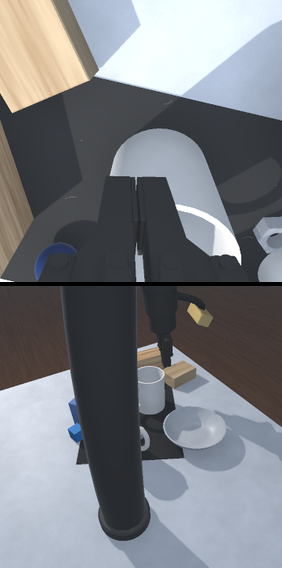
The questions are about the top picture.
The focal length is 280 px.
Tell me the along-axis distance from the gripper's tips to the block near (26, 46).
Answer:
Around 0.077 meters to go.
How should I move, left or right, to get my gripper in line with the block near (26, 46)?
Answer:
Left, judging by the image.
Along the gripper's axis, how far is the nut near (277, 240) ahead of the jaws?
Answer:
0.072 meters forward.
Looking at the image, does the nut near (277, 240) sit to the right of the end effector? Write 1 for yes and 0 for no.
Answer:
1
